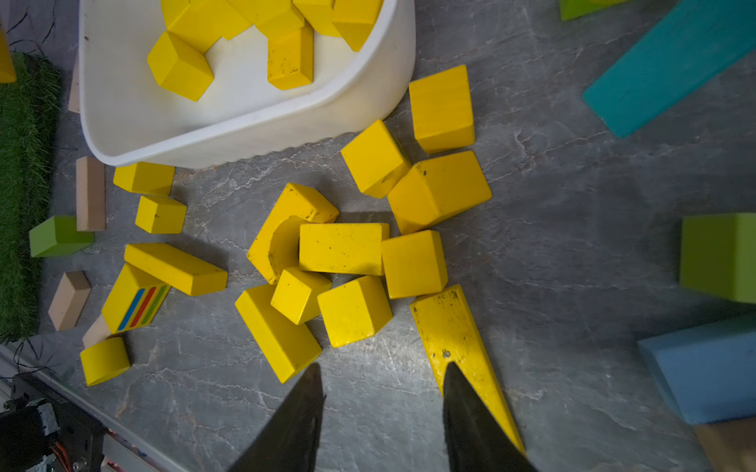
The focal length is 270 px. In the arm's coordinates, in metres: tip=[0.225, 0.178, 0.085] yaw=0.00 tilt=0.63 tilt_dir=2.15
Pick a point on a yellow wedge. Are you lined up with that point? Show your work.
Yellow wedge: at (450, 327)
Going straight down, the gripper lands at: (419, 331)
Gap right in the picture ≈ 0.017 m
Gap up in the picture ≈ 0.005 m
Picture right, in the arm's axes = (cos(yaw), sin(yaw)) = (cos(0.00), sin(0.00)) = (1.000, 0.000)
Picture up, in the arm's axes = (-sin(yaw), cos(yaw)) = (0.000, 1.000)
Move = gap right * picture right + gap up * picture up = 0.017 * (1.000, 0.000) + 0.005 * (0.000, 1.000) = (0.017, 0.005) m
Goal = tip + move = (0.225, 0.178) + (0.017, 0.005) = (0.242, 0.183) m
Distance to move = sqrt(0.017^2 + 0.005^2) = 0.018 m
Lined up (within 0.02 m)? 0.018 < 0.02, so yes
